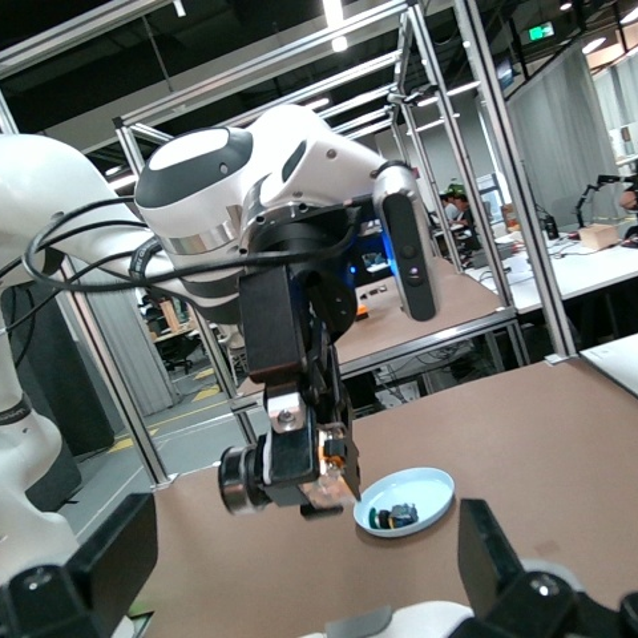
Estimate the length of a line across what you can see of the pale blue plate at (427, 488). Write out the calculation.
Real size ≈ 18.2 cm
Opposite edges: (355, 519), (453, 486)
Size in pixels = √((453 − 355)² + (519 − 486)²) = 103 px
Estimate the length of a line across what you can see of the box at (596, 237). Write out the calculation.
Real size ≈ 18.9 cm
Opposite edges: (580, 237), (618, 237)
Size in pixels = 618 − 580 = 38 px
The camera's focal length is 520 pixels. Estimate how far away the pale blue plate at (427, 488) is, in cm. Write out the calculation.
Distance = focal length × real size / size in pixels = 520 × 18.2 / 103 = 91.9 cm
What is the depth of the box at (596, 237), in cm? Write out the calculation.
Distance = focal length × real size / size in pixels = 520 × 18.9 / 38 = 258.6 cm
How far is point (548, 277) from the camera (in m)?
1.28
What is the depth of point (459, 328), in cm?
198.9
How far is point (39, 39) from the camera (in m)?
1.27
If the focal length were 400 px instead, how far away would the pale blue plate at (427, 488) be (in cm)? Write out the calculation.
Distance = focal length × real size / size in pixels = 400 × 18.2 / 103 = 70.7 cm
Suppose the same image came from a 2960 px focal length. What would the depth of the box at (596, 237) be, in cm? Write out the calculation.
Distance = focal length × real size / size in pixels = 2960 × 18.9 / 38 = 1472.2 cm
